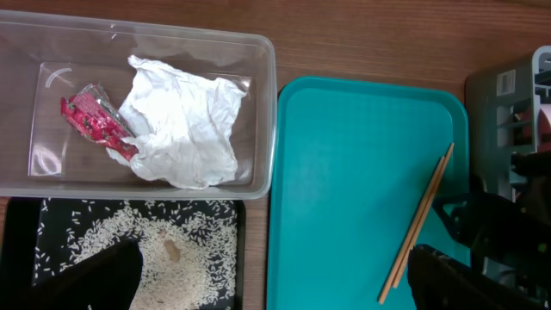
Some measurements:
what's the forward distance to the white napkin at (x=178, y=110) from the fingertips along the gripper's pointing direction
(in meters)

0.291 meters

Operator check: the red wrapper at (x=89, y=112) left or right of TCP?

left

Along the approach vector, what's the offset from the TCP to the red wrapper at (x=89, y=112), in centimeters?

26.0 centimeters

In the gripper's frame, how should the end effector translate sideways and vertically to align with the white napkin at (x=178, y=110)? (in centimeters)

left: 13.2 centimeters; down: 3.8 centimeters

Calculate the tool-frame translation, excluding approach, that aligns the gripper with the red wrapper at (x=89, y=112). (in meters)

left: 0.232 meters; down: 0.030 meters

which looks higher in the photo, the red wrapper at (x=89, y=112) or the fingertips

the red wrapper at (x=89, y=112)

